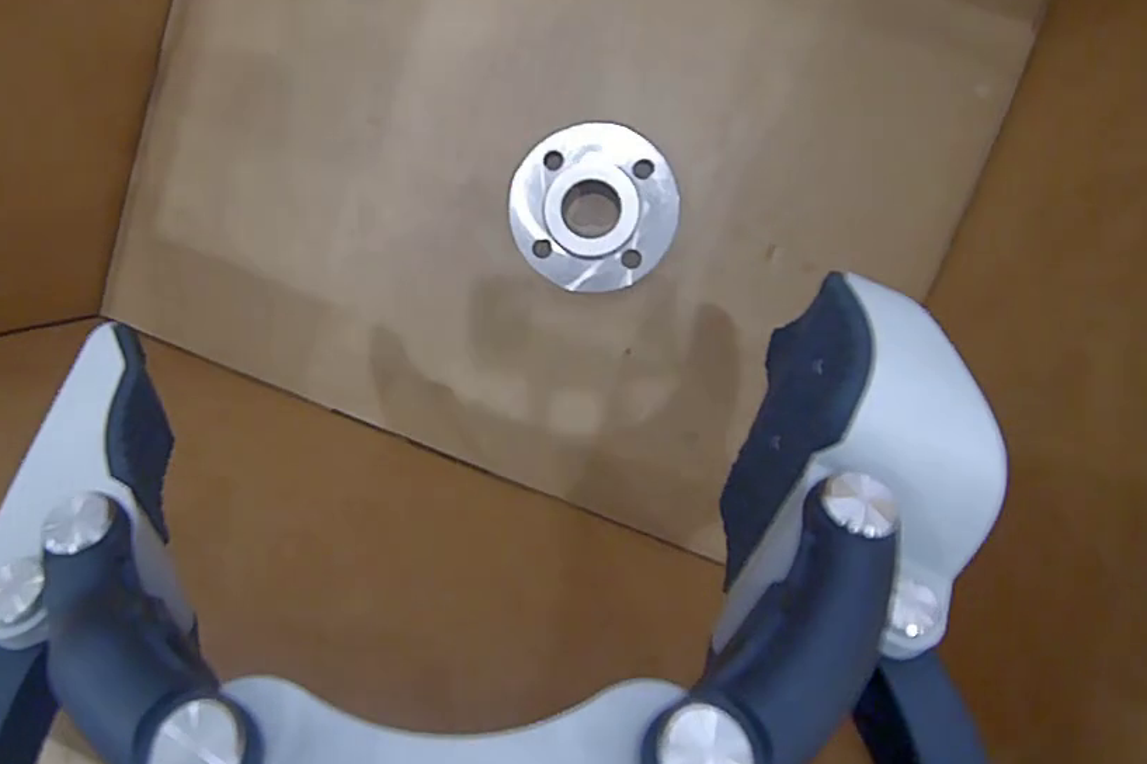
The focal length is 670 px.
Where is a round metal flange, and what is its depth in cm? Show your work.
Pixel: (591, 197)
Edges: (508, 207), (678, 207)
Size in pixels = 678 - 508 = 170 px
Real size ~ 5.8 cm
Distance = focal length * real size / size in pixels = 670 * 5.8 / 170 = 22.9 cm
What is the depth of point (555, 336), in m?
0.241
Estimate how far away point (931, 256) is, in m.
0.212
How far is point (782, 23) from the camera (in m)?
0.212
